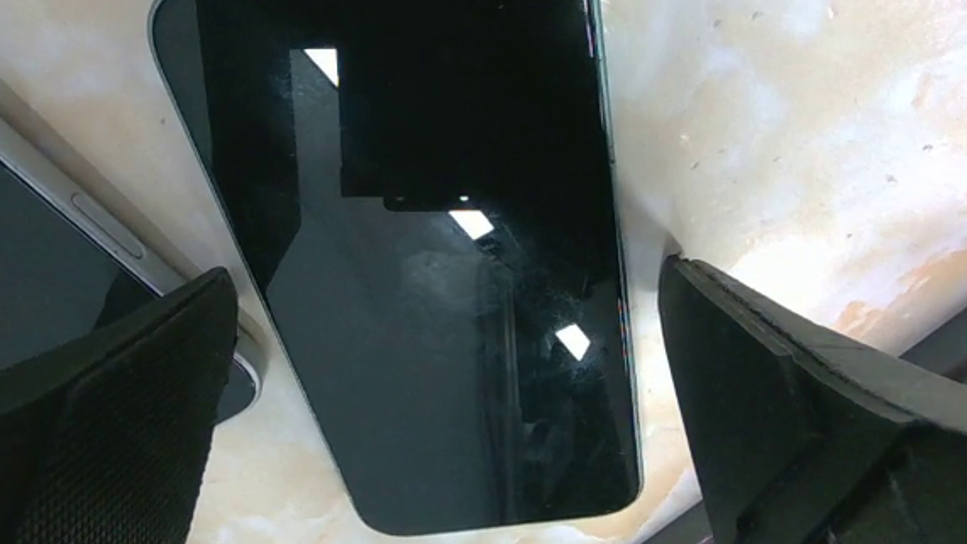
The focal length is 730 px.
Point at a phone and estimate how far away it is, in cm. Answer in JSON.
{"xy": [383, 70], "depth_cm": 12.1}
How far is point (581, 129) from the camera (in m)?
0.13
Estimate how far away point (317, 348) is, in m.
0.15
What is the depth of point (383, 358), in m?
0.16
